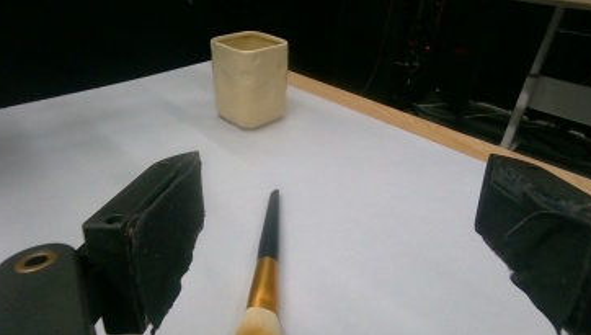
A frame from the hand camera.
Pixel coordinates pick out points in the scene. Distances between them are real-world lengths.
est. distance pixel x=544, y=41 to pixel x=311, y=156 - 143.1 centimetres
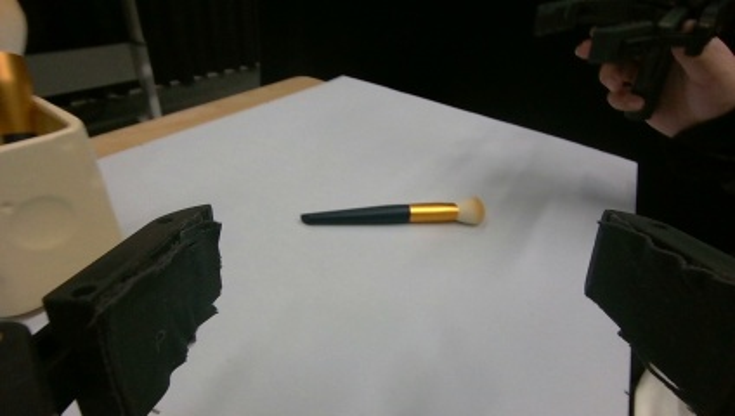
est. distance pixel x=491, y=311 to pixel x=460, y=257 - 5.8 centimetres
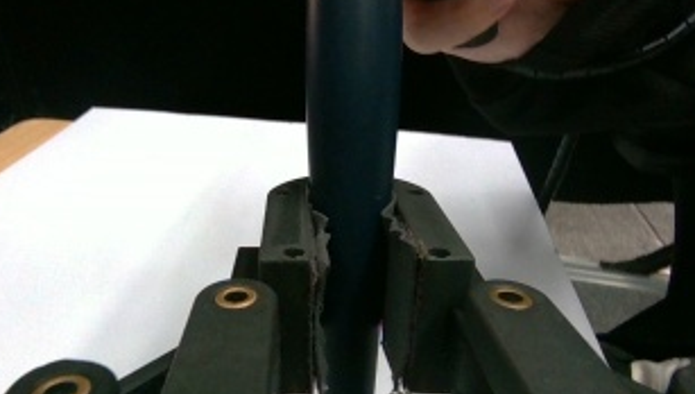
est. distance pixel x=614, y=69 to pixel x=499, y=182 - 25.6 centimetres
